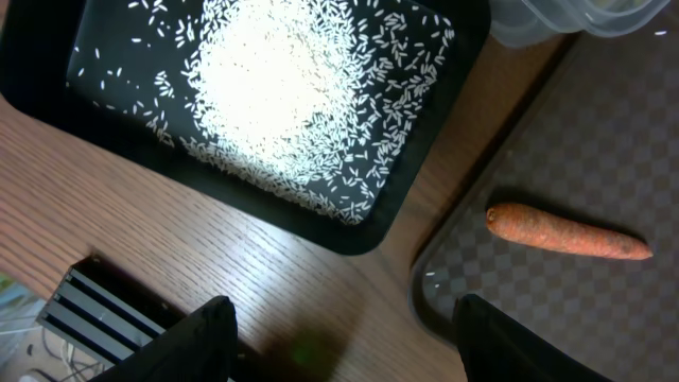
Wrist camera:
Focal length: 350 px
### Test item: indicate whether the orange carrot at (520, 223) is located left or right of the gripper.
right

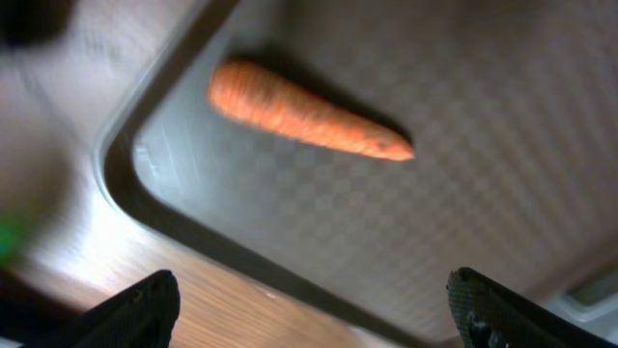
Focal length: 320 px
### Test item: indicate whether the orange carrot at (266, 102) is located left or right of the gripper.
left

